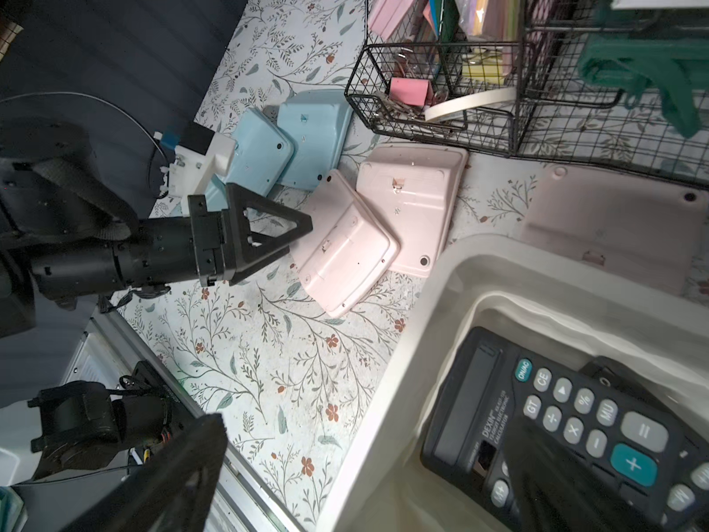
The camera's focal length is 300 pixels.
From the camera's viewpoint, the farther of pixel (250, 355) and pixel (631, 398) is pixel (250, 355).
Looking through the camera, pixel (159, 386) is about 19 inches away.
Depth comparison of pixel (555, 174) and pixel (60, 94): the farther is pixel (60, 94).
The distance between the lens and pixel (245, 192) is 10 inches.
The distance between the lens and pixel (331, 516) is 7 inches.
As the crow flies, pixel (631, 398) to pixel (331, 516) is 9 inches.
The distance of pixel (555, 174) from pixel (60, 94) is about 28 inches.
